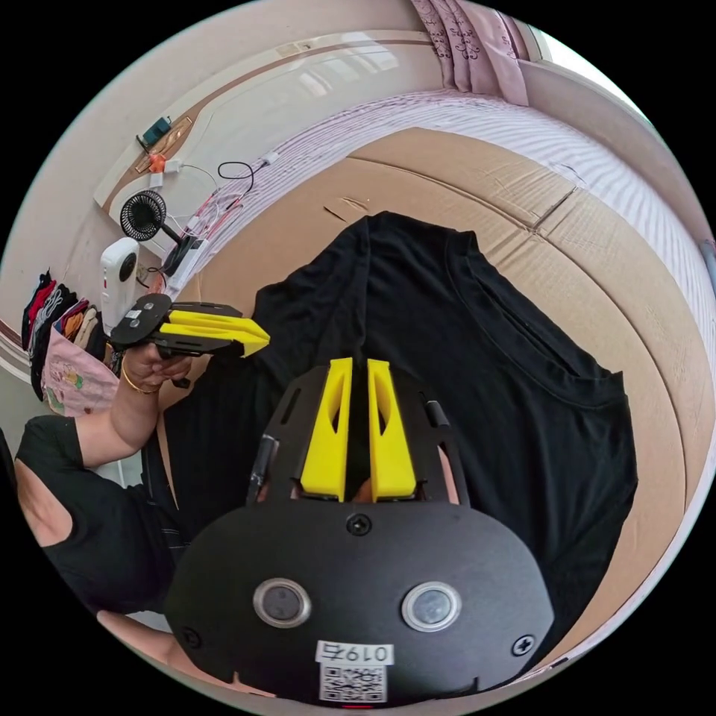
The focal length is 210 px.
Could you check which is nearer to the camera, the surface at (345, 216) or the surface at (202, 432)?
surface at (202, 432)
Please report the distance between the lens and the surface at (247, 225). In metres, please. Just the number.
0.452
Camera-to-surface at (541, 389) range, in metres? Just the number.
0.157
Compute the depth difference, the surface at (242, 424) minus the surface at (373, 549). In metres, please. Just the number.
0.213
